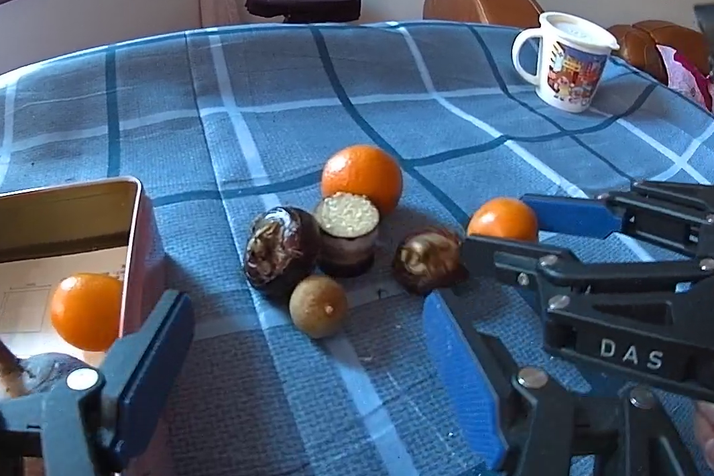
If the photo were rotated 180 degrees, would the white printed mug be to the right or left of the small brown fruit @ column 318, row 307?
Answer:
Left
Suppose a gust pushed the small orange @ column 502, row 220 leftward in the camera's view. Would that bring it nearer to the cut dark fruit @ column 348, row 235 side to side?
Answer:
Yes
Would the small orange @ column 502, row 220 need a longer hook than the white printed mug to pull it in to the camera?
Answer:
No
Scanning sideways across the image, starting from which edge, left or right, would the white printed mug turn up sooner?
Answer:
Right
Scanned at equal distance, which of the small brown fruit @ column 318, row 307 or the white printed mug would fill more pixels of a time-of-flight sensor's image?
Answer:
The white printed mug
If a horizontal line swept up the image from its bottom edge, which would it touch first, the small orange @ column 502, row 220 or the white printed mug?
Answer:
The small orange
